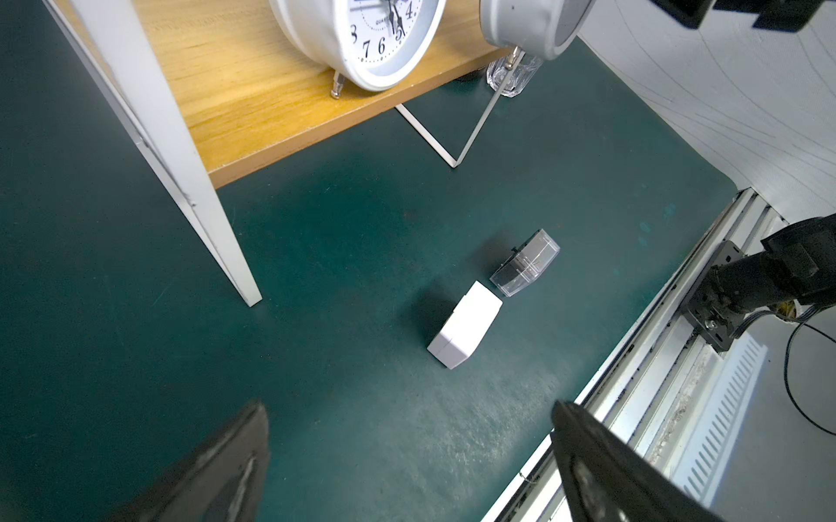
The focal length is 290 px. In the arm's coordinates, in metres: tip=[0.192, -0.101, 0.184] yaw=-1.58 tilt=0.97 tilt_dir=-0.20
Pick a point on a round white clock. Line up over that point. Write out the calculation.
Round white clock: at (370, 38)
Spot straight below the gripper: (359, 416)
Gap right in the picture ≈ -0.026 m, after correcting for the viewing angle (in raw pixels, the point is right of the landing spot)
Gap up in the picture ≈ 0.159 m
Picture right, in the arm's axes = (cos(yaw), sin(yaw)) = (cos(-1.58), sin(-1.58)) = (-0.009, -1.000)
Picture up, in the arm's axes = (-sin(yaw), cos(yaw)) = (1.000, -0.009)
Move = gap right · picture right + gap up · picture up = -0.026 · (-0.009, -1.000) + 0.159 · (1.000, -0.009) = (0.159, 0.025) m
Goal = tip + move = (0.192, -0.101) + (0.159, 0.025) = (0.351, -0.076) m
Length of the move = √(0.159² + 0.025²) = 0.161 m
Lined up before moving (within 0.02 m)? 0.161 ≥ 0.02, so no
